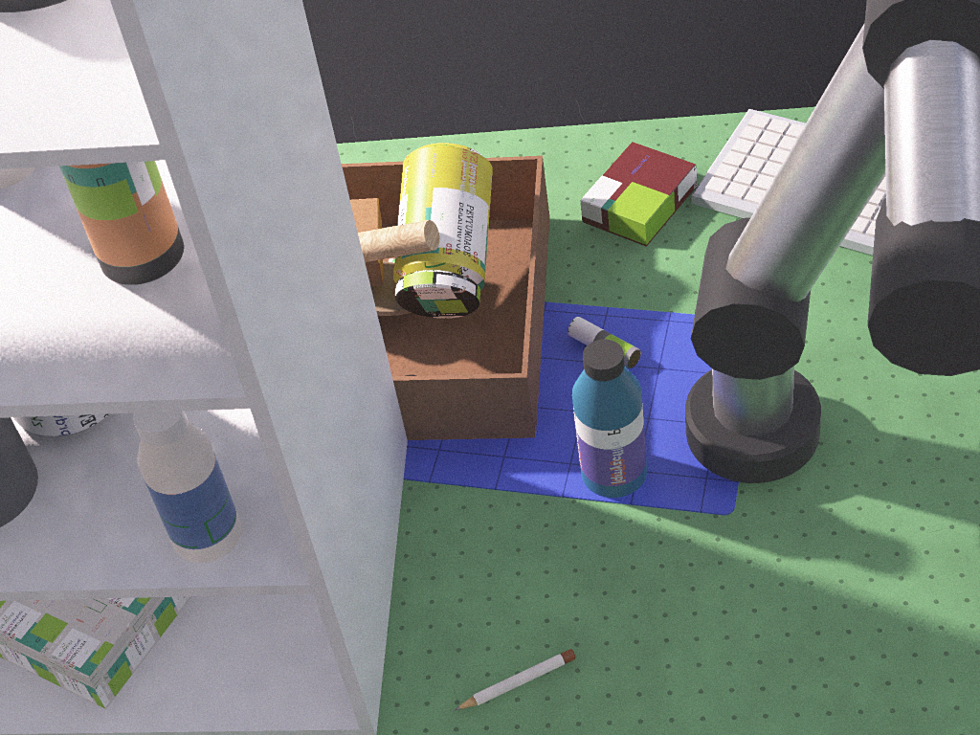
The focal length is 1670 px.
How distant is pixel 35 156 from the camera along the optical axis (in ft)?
2.59

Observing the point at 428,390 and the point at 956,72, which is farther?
the point at 428,390

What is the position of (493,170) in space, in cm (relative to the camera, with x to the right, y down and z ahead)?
(0.3, -17.5, 148.4)

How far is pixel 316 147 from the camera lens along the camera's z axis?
106.8 centimetres

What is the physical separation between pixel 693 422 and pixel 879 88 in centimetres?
36.6

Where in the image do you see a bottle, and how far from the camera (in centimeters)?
[187, 486], 101.4 centimeters

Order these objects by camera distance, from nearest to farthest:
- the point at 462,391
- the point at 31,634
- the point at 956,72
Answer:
the point at 956,72 < the point at 31,634 < the point at 462,391

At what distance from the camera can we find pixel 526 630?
48.73 inches

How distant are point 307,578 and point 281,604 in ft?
0.72

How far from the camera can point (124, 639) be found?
121.3 centimetres

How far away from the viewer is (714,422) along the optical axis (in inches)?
51.23

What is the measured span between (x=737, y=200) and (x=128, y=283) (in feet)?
2.23

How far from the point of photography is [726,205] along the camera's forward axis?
4.911 ft

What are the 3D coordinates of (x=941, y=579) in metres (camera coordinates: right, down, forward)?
(0.332, 0.156, 1.226)

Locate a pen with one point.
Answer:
[519,679]

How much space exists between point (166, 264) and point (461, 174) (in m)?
0.45

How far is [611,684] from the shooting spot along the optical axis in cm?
119.9

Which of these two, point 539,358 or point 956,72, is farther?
point 539,358

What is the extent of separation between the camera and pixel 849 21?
2902 millimetres
